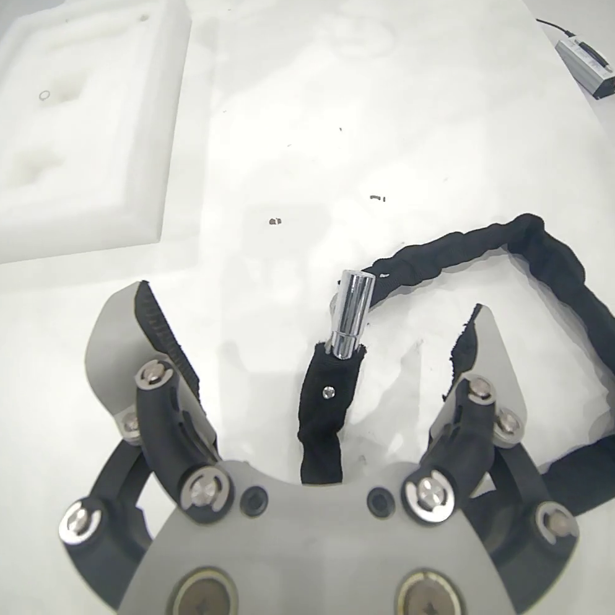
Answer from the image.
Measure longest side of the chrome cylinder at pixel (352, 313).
0.049 m
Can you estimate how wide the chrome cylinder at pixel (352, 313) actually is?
0.019 m
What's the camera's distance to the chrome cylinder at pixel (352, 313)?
0.156 m
